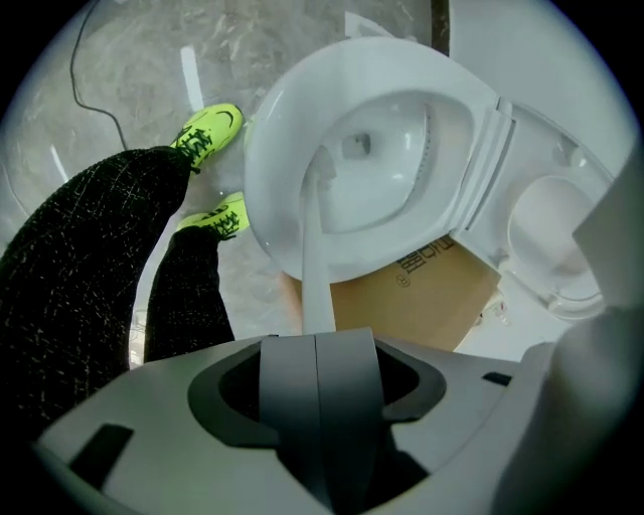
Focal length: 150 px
- So how far is the bowl seen at <400, 203> from the handle seen at <314, 271>? A rough figure will do.
- 16 inches
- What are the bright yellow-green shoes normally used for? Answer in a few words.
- Covering and protecting feet
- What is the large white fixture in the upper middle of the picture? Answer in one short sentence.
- It is a toilet with its lid open.
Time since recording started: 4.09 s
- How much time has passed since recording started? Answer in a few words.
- 4.09 s
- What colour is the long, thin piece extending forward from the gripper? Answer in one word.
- White
